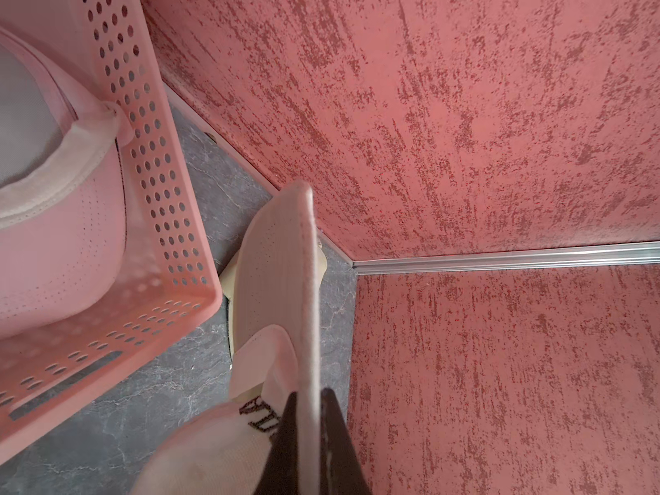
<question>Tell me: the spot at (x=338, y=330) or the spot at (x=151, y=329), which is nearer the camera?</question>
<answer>the spot at (x=151, y=329)</answer>
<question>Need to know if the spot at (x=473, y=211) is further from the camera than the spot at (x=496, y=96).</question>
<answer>yes</answer>
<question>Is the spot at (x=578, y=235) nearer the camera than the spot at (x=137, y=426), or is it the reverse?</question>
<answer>the spot at (x=137, y=426)</answer>
